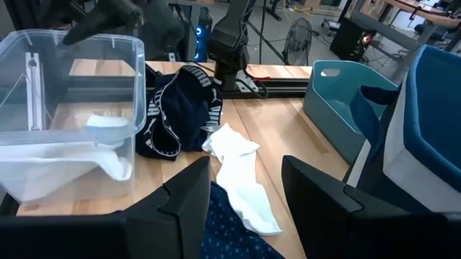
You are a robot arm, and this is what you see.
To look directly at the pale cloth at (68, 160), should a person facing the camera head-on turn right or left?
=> Right.
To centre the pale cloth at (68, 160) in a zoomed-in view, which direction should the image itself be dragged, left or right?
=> Right.
